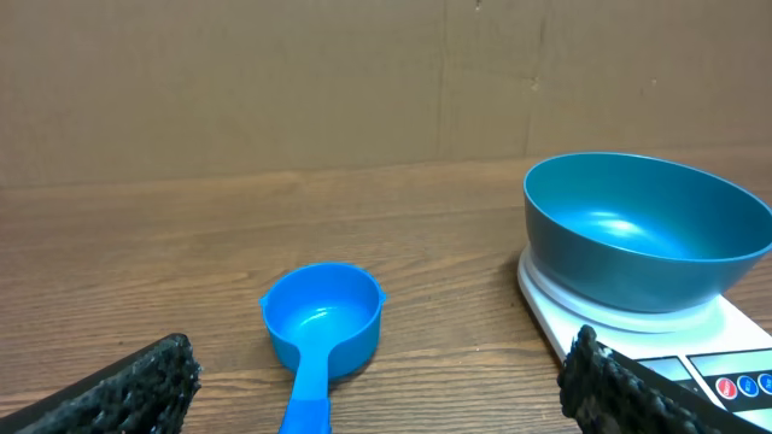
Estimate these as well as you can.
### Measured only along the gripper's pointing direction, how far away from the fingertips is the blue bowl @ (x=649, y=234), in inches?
9.5

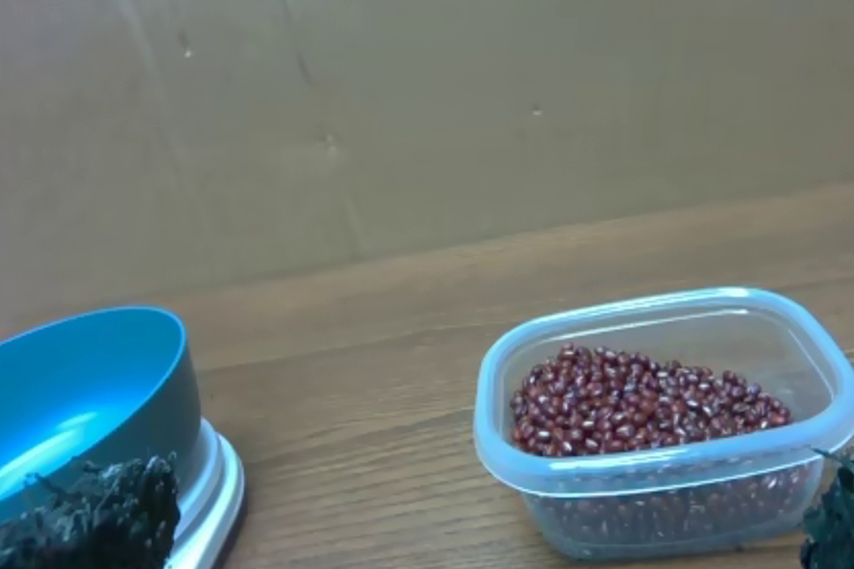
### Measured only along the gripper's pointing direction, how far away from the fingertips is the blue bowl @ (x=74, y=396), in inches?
9.7

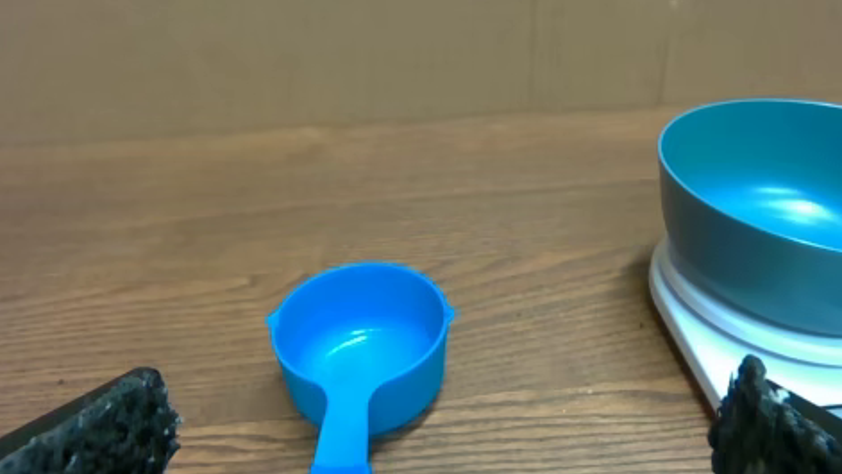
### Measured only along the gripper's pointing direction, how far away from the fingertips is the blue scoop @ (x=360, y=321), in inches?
7.7

